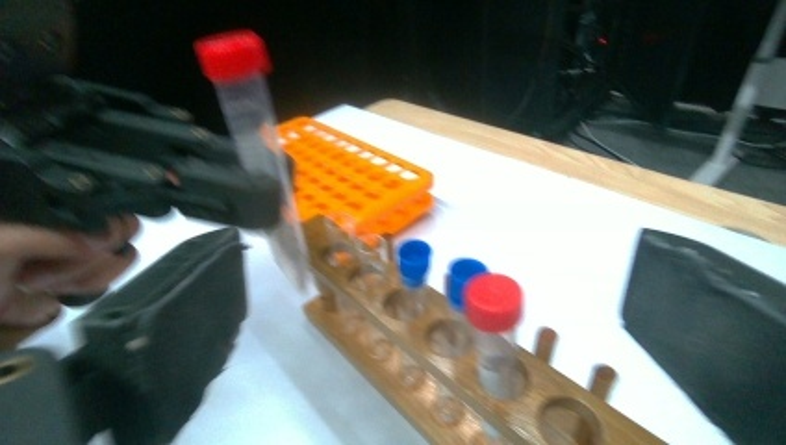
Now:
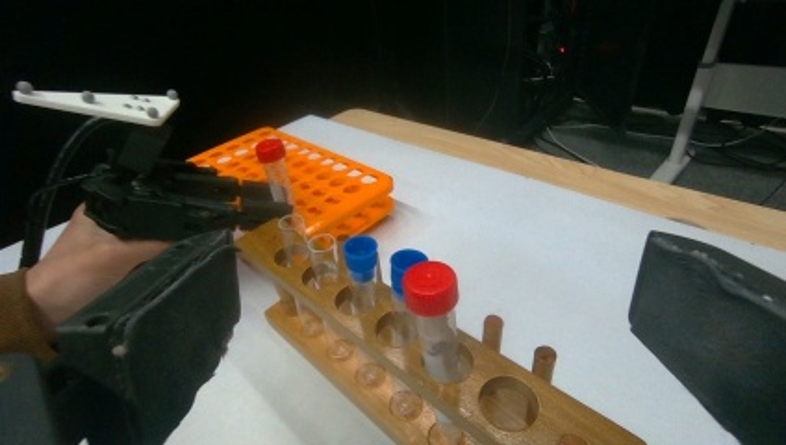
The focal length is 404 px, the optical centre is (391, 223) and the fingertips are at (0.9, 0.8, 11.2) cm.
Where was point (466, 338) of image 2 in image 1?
[524, 354]
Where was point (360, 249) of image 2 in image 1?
[413, 254]
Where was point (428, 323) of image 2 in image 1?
[487, 338]
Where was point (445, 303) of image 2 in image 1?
[510, 320]
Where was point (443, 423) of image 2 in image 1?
[490, 436]
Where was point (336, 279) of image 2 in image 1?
[383, 280]
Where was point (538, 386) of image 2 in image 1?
[600, 409]
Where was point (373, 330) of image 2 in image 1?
[421, 337]
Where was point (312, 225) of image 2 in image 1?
[352, 220]
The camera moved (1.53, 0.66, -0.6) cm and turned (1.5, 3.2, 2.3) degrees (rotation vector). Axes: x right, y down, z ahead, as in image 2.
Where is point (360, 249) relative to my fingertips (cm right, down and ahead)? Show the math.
Match in image 1: (413, 254)
Lens distortion: small
Without the rotation = (413, 254) rotated by (-1.5, -3.2, -2.3) degrees = (392, 264)
Shift in x = 392 - 360 = 32 px
Pixels from centre = 392 - 391 = 1 px
Depth = (focal length * move right - pixels from centre * move ahead) / shift = (404 * 1.53 - 1 * (-0.6)) / 32 = (618.12 - (-0.6)) / 32 = 618.72 / 32 = 19.3 cm
Right of the camera = (x - centre x) * depth / focal length = (360 - 391) * 19.3 / 404 = -1.5 cm
Down from the camera = (y - centre y) * depth / focal length = (249 - 223) * 19.3 / 404 = 1.2 cm
Offset = (right, down, depth) - fingertips = (-1.5, 1.2, 19.3) - (0.9, 0.8, 11.2) = (-2.4, 0.4, 8.1) cm
Is that point where the fingertips would close? no
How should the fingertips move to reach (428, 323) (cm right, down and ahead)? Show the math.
Match in image 1: (487, 338)
Lens distortion: small
Without the rotation = (487, 338) rotated by (-1.5, -3.2, -2.3) degrees = (469, 345)
Shift in x = 469 - 428 = 41 px
Pixels from centre = 469 - 391 = 78 px
Depth = (focal length * move right - pixels from centre * move ahead) / shift = (404 * 1.53 - 78 * (-0.6)) / 41 = (618.12 - (-46.8)) / 41 = 664.92 / 41 = 16.2 cm
Right of the camera = (x - centre x) * depth / focal length = (428 - 391) * 16.2 / 404 = 1.5 cm
Down from the camera = (y - centre y) * depth / focal length = (323 - 223) * 16.2 / 404 = 4.0 cm
Offset = (right, down, depth) - fingertips = (1.5, 4.0, 16.2) - (0.9, 0.8, 11.2) = (0.6, 3.2, 5.0) cm
Is that point where the fingertips would close? no
